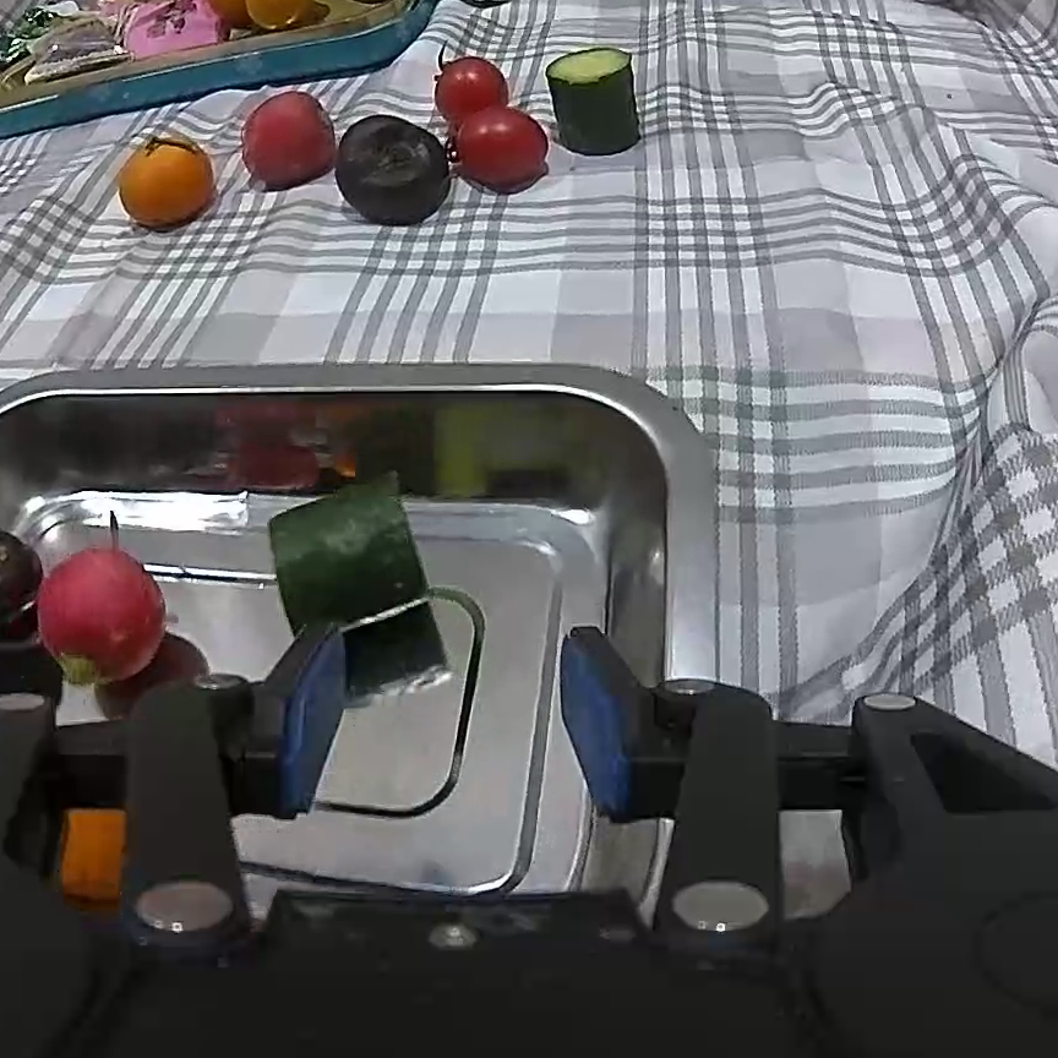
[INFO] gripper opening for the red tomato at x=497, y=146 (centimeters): 3.7
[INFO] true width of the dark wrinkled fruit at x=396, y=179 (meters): 0.045
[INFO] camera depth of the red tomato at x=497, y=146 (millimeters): 354
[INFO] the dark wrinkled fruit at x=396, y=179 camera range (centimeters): 35.0
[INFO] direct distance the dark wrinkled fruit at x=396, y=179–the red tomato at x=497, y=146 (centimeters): 4.3
